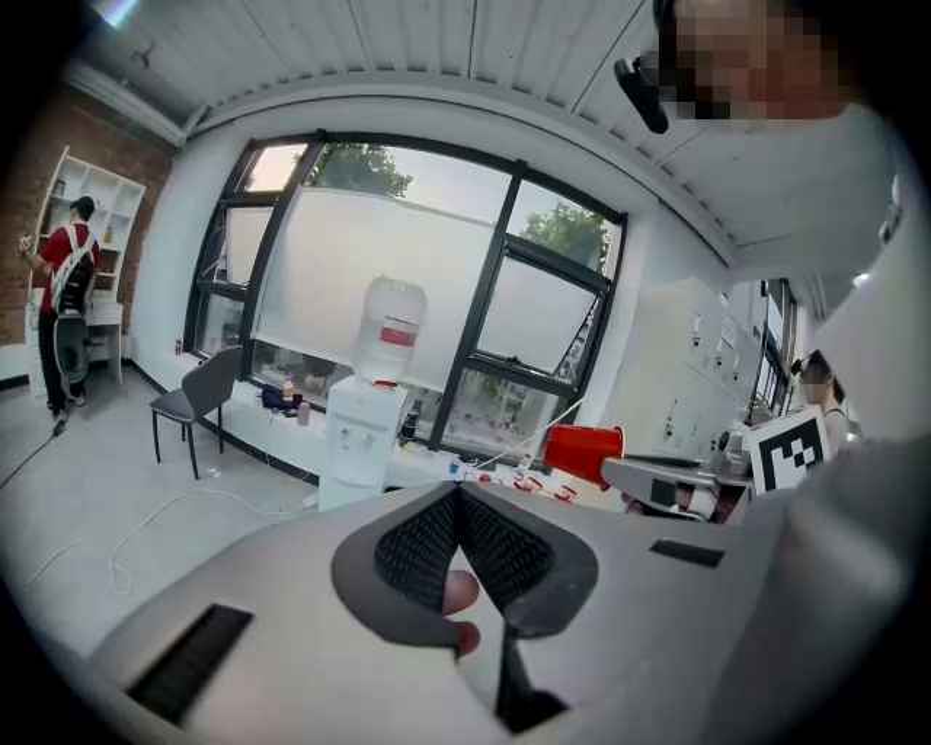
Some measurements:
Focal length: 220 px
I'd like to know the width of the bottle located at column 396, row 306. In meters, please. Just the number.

0.229

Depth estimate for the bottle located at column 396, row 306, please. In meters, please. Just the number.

0.815

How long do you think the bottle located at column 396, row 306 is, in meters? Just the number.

0.417

